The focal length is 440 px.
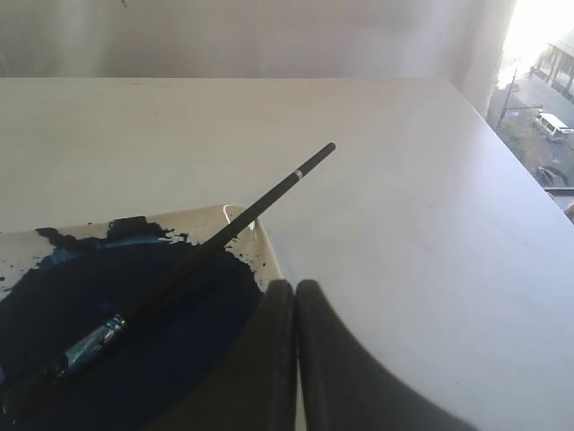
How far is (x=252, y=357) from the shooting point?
8.1 cm

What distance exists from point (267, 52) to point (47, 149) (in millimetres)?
395

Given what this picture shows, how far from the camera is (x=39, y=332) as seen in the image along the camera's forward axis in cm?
29.8

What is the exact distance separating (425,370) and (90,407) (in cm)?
20.4

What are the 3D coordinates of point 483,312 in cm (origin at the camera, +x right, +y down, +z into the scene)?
(14.4, 8.4, 32.4)

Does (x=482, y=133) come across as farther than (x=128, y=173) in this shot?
Yes

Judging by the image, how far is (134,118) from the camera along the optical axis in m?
0.585

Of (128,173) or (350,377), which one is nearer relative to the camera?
(350,377)

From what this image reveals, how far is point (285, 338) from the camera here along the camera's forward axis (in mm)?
89

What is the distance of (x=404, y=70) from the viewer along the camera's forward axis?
30.32 inches

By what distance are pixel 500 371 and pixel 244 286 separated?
0.590 ft

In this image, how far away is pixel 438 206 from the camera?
431 mm

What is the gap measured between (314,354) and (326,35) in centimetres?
72.2

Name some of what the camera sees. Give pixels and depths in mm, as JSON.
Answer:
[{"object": "brush", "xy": [207, 252], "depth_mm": 346}, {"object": "tray", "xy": [261, 237], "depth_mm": 366}]

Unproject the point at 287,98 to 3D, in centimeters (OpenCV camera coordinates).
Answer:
(0.2, -14.4, 65.1)

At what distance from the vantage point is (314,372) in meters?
0.076

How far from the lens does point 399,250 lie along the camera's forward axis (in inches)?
14.88

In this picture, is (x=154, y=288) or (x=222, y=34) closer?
(x=154, y=288)
